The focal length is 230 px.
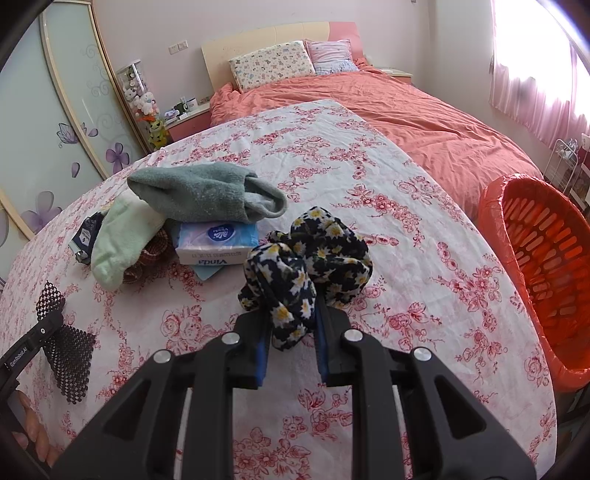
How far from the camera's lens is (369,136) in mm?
241

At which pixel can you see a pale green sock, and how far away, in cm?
[122, 240], 13.0 cm

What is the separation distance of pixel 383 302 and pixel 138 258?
159mm

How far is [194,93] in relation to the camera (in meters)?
1.664

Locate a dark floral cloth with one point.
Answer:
(310, 255)

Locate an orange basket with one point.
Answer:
(546, 273)

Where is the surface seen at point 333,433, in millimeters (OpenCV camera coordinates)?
(19, 93, 80)

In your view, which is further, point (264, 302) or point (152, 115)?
point (152, 115)

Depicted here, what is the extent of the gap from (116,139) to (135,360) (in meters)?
2.066

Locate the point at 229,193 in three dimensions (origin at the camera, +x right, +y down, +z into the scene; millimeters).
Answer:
(-39, -29, 133)

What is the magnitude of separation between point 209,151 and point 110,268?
8.41 inches

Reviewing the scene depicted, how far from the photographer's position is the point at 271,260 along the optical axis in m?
0.091

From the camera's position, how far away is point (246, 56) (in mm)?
1401

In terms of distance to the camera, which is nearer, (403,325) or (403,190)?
(403,325)

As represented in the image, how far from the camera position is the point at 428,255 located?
133 mm

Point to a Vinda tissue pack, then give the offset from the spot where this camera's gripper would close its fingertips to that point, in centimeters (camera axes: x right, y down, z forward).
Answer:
[218, 244], offset (-4.8, -3.5, 0.6)

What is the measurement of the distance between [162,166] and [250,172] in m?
0.228

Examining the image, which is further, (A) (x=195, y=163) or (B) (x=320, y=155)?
(A) (x=195, y=163)

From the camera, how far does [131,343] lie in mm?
123

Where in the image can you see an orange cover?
(424, 115)

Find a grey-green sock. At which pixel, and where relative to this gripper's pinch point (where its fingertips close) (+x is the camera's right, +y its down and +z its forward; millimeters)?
(207, 192), offset (-54, -66, 1)

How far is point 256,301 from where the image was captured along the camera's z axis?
0.098 metres

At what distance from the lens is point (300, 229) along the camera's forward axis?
116mm
